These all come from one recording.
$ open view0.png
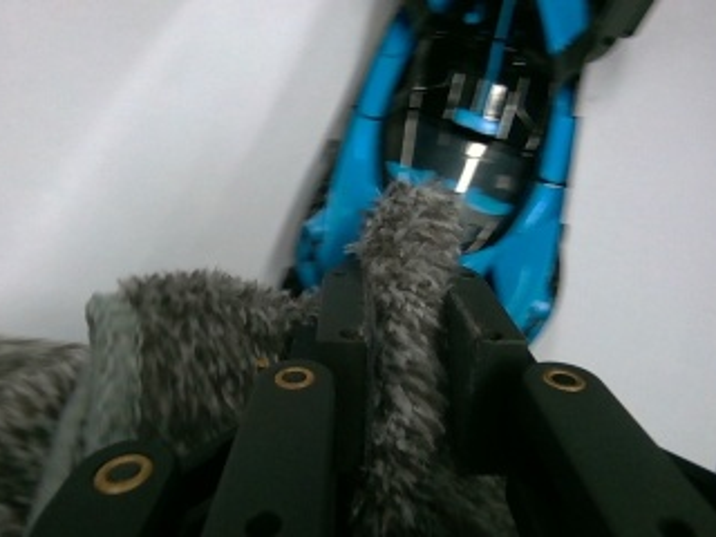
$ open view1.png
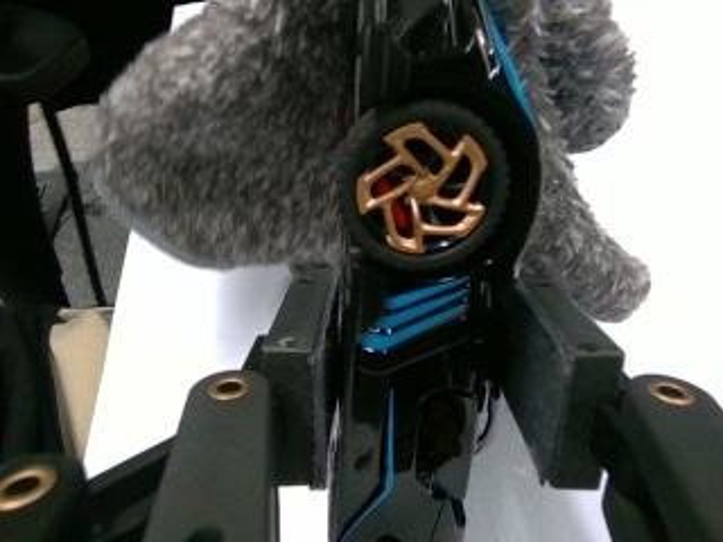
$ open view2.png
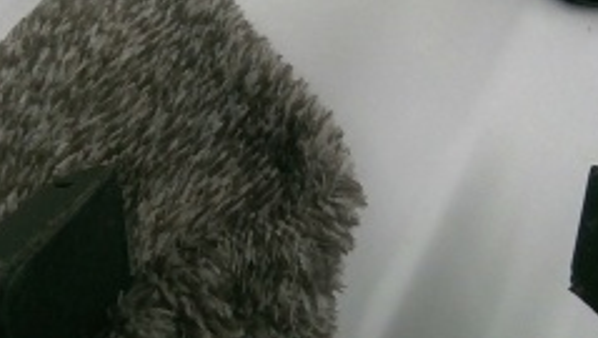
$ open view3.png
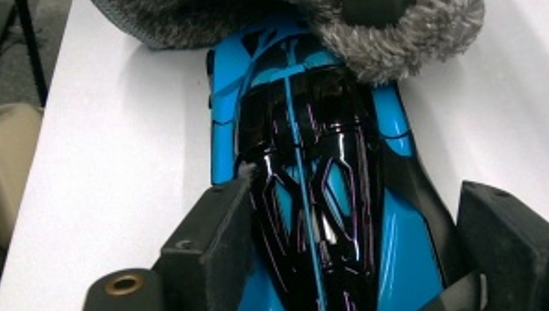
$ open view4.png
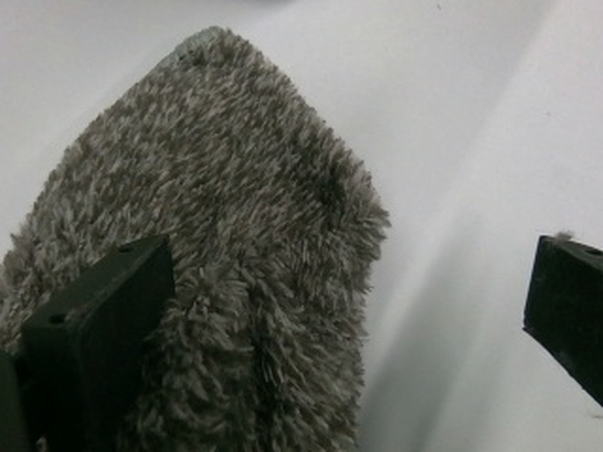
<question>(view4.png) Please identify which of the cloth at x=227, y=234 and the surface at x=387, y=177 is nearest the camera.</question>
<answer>The cloth at x=227, y=234</answer>
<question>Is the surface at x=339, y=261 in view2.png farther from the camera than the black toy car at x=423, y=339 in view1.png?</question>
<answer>Yep</answer>
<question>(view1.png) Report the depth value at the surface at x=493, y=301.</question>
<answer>0.082 meters</answer>
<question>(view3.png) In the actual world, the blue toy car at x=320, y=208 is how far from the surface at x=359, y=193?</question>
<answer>0.010 meters</answer>
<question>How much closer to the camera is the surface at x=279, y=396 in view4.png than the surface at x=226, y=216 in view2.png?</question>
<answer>0.038 meters</answer>
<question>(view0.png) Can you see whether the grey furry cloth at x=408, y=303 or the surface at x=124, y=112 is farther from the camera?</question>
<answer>The surface at x=124, y=112</answer>
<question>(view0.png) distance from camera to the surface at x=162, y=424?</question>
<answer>0.086 meters</answer>
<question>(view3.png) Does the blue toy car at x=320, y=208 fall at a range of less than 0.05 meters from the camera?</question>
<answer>Nope</answer>
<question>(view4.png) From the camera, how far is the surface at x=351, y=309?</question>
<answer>0.111 meters</answer>
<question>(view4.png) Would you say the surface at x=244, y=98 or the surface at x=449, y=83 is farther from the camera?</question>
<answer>The surface at x=449, y=83</answer>
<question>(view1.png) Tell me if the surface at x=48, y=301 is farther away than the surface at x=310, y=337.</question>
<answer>Yep</answer>
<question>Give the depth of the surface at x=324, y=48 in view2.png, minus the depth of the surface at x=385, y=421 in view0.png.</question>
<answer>0.075 meters</answer>
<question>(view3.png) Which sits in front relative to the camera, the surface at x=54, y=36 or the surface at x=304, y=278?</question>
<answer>The surface at x=304, y=278</answer>
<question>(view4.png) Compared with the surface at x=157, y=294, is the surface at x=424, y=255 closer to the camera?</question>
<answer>Nope</answer>
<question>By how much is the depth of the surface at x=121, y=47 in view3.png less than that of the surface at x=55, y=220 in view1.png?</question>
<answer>1.017 meters</answer>
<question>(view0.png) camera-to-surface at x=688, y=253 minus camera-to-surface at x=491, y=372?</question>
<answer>0.088 meters</answer>
